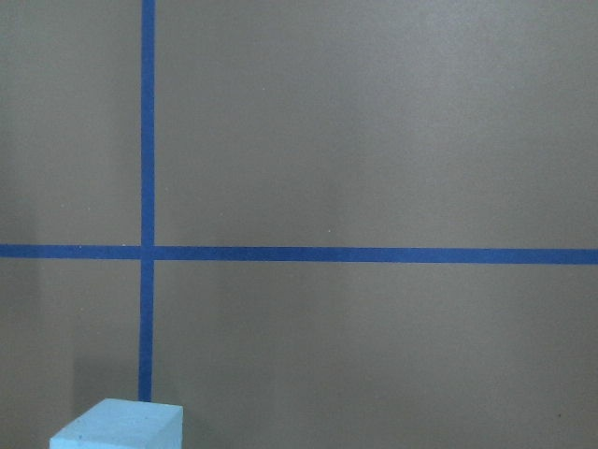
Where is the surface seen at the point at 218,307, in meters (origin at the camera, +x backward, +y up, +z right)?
(-0.307, -0.060, -0.058)

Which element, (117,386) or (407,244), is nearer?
(407,244)

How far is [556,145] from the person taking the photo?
0.285m

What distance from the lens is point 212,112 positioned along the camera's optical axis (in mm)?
309

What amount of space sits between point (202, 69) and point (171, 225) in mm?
115

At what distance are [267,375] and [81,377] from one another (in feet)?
0.457

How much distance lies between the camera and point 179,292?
0.310 m

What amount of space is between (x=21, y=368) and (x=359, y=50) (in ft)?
1.118

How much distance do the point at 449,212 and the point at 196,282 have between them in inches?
7.20

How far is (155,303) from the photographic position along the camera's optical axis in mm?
312

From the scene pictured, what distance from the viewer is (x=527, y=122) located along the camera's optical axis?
287 millimetres

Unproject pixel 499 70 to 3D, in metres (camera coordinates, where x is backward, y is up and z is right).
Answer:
(-0.289, 0.102, 0.134)

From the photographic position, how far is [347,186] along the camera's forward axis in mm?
299

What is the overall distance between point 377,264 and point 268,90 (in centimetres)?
14.4

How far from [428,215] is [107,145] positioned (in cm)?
23.6

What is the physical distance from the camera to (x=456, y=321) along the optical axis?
11.42 inches

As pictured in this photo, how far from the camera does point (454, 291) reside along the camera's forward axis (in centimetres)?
29.1

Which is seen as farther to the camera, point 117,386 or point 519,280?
point 117,386

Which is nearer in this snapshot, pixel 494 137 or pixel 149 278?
pixel 494 137

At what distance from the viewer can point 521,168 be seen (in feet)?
0.941

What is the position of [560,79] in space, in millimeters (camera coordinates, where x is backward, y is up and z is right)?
(-285, 95, 173)
